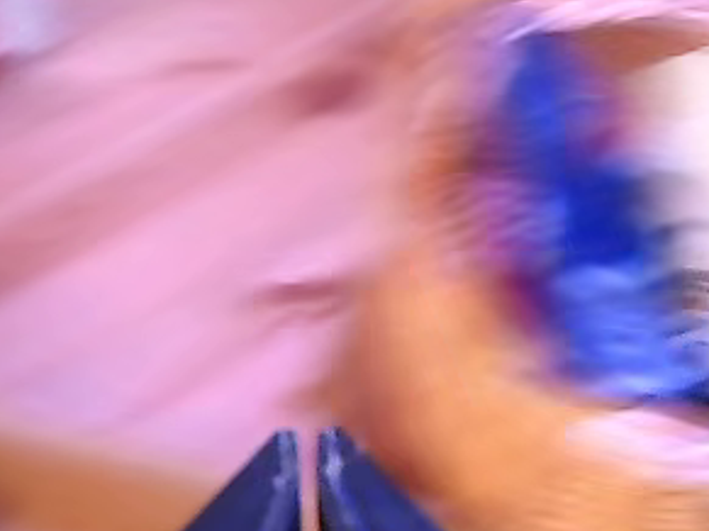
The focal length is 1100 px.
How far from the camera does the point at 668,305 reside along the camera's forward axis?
302 millimetres

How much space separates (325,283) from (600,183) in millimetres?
205

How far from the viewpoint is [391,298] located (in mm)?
387

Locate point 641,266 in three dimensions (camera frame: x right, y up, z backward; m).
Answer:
(0.077, 0.000, -0.303)

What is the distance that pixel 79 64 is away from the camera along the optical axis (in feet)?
1.945

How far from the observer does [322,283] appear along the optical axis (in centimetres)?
48.5

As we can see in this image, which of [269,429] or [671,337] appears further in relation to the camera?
[269,429]

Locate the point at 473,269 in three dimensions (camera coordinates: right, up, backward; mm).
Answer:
(35, -1, -325)

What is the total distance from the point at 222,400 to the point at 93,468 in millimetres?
88

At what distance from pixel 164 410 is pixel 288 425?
5.0cm

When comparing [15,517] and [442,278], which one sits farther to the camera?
[15,517]

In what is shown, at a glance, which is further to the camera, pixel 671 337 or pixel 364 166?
pixel 364 166

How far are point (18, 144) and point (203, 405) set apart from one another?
0.194m

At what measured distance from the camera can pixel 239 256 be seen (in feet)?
1.625

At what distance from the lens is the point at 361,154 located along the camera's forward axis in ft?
1.785

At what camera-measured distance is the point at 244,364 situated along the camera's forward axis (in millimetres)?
454

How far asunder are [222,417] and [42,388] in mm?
77

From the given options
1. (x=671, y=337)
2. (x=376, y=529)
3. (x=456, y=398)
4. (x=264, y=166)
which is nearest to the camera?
(x=376, y=529)

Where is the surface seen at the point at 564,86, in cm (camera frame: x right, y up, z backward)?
(5.6, 4.8, -30.0)

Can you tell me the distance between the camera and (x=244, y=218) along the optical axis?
1.682 ft

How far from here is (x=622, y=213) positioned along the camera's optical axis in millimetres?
303

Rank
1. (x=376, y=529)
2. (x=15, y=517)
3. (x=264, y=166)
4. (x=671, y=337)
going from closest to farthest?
(x=376, y=529) → (x=671, y=337) → (x=15, y=517) → (x=264, y=166)

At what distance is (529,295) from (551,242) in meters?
0.017
